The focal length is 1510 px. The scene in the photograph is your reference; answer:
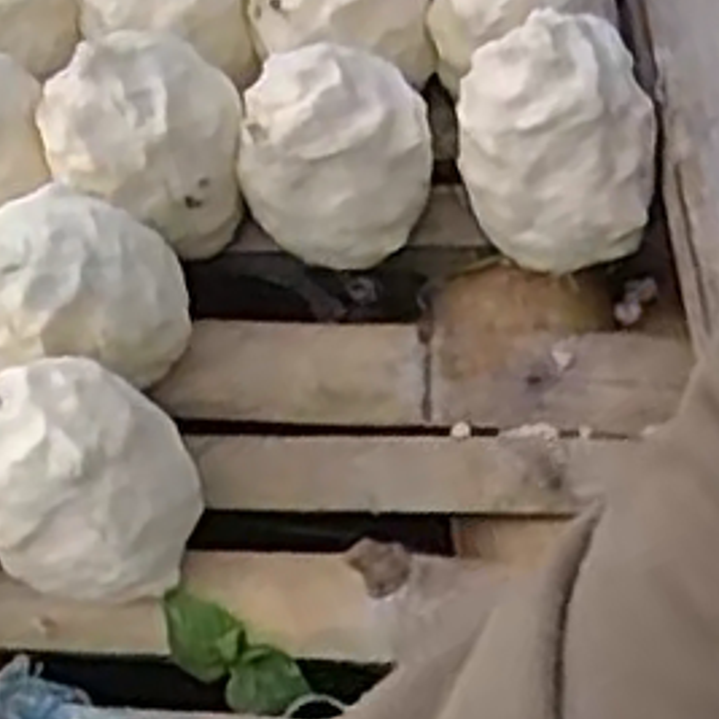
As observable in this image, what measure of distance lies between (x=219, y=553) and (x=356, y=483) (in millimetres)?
67

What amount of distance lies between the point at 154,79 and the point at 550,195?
0.587 ft

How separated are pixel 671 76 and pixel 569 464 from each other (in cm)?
18.1

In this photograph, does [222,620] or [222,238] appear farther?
[222,238]

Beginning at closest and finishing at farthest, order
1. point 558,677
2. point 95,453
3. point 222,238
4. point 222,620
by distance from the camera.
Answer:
point 558,677 < point 95,453 < point 222,620 < point 222,238

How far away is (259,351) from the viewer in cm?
68.9

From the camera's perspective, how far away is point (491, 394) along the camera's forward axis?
67.5cm

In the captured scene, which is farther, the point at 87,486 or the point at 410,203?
the point at 410,203

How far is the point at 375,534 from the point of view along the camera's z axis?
655 millimetres

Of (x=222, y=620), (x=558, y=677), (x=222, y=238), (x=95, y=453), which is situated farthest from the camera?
(x=222, y=238)

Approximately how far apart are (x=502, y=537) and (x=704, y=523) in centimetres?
31.9

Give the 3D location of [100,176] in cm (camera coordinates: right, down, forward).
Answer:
(-11.4, -8.0, 65.6)

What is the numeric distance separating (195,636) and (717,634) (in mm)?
337

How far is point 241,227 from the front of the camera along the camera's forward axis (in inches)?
28.25

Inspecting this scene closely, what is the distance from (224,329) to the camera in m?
0.69

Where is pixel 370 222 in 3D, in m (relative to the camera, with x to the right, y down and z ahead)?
(0.005, -0.061, 0.671)

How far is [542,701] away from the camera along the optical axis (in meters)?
0.33

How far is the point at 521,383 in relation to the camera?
0.68 meters

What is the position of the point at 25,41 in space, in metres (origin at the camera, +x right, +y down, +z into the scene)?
(-0.162, -0.153, 0.711)

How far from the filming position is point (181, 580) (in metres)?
0.64

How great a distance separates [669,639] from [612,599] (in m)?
0.01

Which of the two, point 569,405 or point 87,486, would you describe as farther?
point 569,405

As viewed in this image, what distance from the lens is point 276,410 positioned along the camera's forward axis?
0.69 meters
